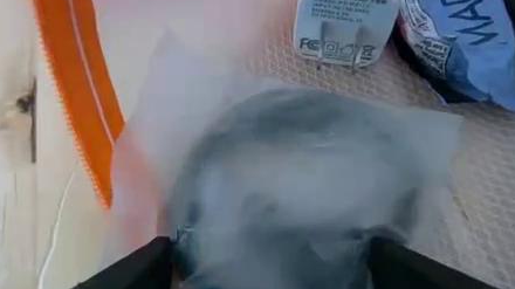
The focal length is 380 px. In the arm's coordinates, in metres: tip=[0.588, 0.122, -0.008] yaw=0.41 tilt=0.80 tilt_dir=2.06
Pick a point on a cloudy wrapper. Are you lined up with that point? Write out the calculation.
Cloudy wrapper: at (289, 215)
Spot straight below the gripper: (276, 257)
Gap right in the picture ≈ 0.004 m
Gap up in the picture ≈ 0.010 m
Picture right, in the arm's axes = (cos(yaw), sin(yaw)) = (cos(0.41), sin(0.41)) = (0.917, 0.399)
Picture up, in the arm's axes = (-sin(yaw), cos(yaw)) = (-0.399, 0.917)
Move = gap right × picture right + gap up × picture up = 0.004 × (0.917, 0.399) + 0.010 × (-0.399, 0.917) = (0.000, 0.011) m
New position = tip + move = (0.588, 0.122) + (0.000, 0.011) = (0.588, 0.133) m
Length of the move = √(0.000² + 0.011²) = 0.011 m
Lined up (within 0.02 m)? 0.011 < 0.02, so yes
